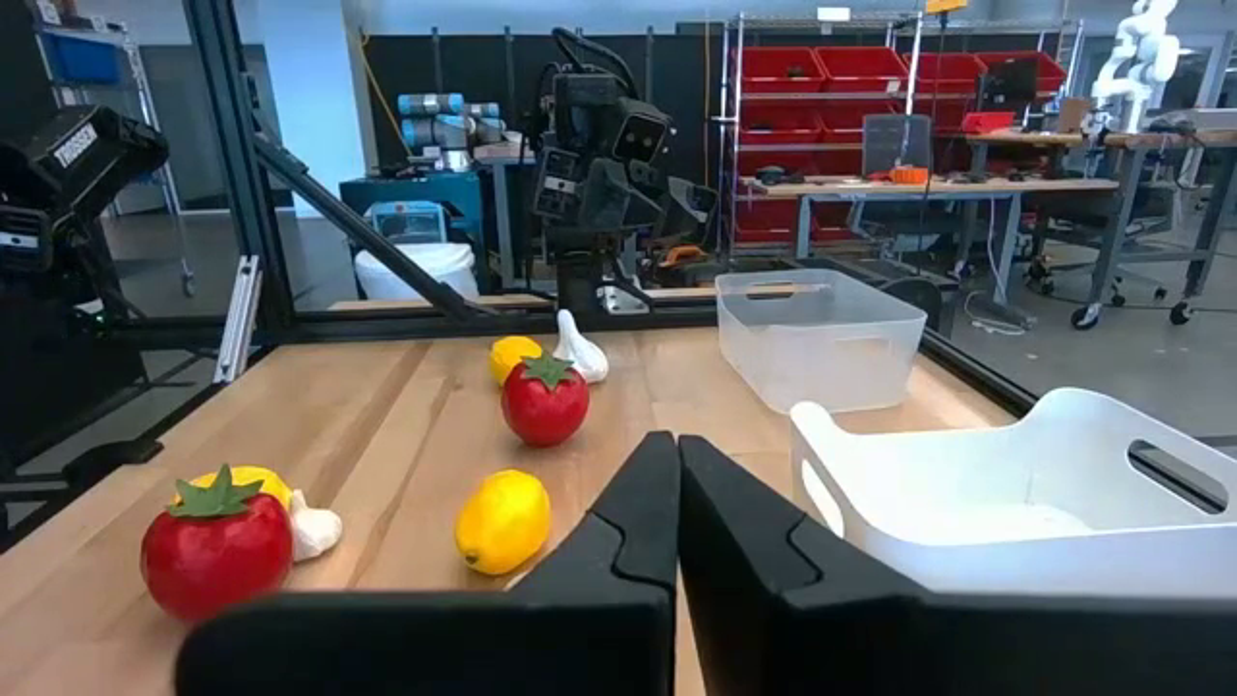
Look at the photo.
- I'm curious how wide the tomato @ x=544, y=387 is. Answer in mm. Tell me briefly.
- Maybe 64 mm.
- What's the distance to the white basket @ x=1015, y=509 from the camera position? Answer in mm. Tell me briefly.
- Around 384 mm.
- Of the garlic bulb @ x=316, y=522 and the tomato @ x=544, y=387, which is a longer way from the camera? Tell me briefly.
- The tomato is deeper.
